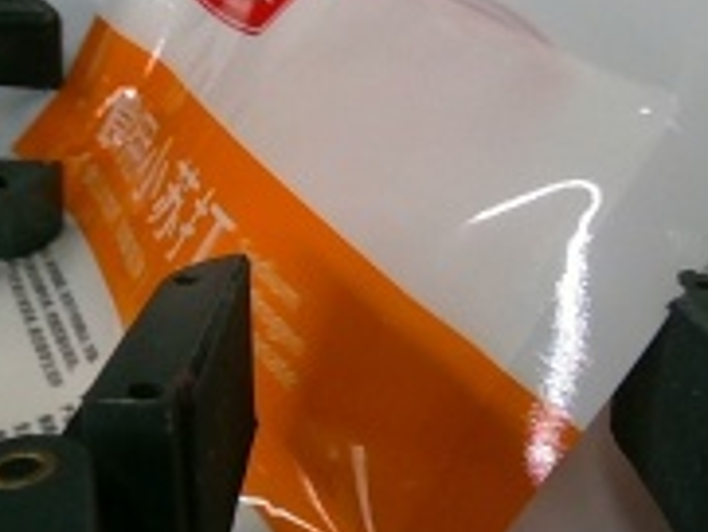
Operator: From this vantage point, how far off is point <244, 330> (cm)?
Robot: Somewhere near 9.4 cm.
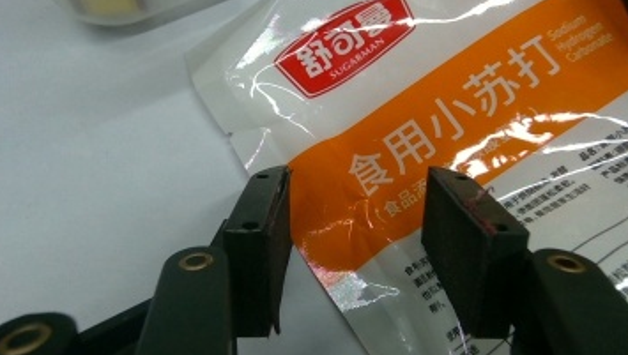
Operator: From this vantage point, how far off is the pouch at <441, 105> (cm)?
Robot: Somewhere near 11.2 cm.
